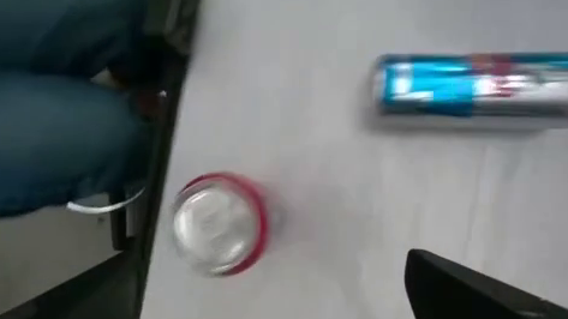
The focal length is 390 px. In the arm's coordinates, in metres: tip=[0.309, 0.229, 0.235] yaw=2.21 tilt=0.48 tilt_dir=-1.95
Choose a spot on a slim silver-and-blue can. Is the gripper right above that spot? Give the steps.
Slim silver-and-blue can: pixel (498, 91)
Where the gripper would land: (323, 240)
Error right in the picture ≈ 0.119 m
Error up in the picture ≈ 0.103 m
Picture right, in the arm's axes = (cos(yaw), sin(yaw)) = (cos(2.21), sin(2.21)) = (-0.597, 0.803)
Picture up, in the arm's axes = (-sin(yaw), cos(yaw)) = (-0.803, -0.597)
Move = error right · picture right + error up · picture up = 0.119 · (-0.597, 0.803) + 0.103 · (-0.803, -0.597) = (-0.154, 0.034) m
Goal = tip + move = (0.309, 0.229) + (-0.154, 0.034) = (0.155, 0.263) m
Distance to move = √((-0.154)² + 0.034²) = 0.158 m
Lined up (within 0.02 m)? 0.158 ≥ 0.02, so no
